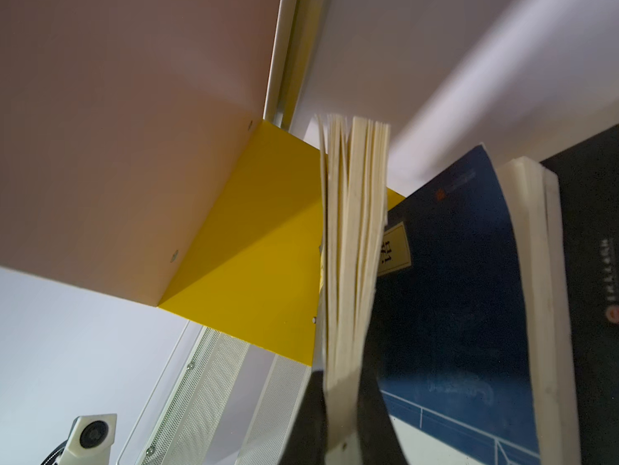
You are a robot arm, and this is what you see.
How far from the camera would you say the spot at x=348, y=230 is? Measure in metres.
0.084 metres
At what distance from the camera does the spot at x=169, y=398 appear? Measure in metres.
0.594 metres
Could you estimate how far the spot at x=75, y=102 is from the camera? Measure in metres.
0.082 metres
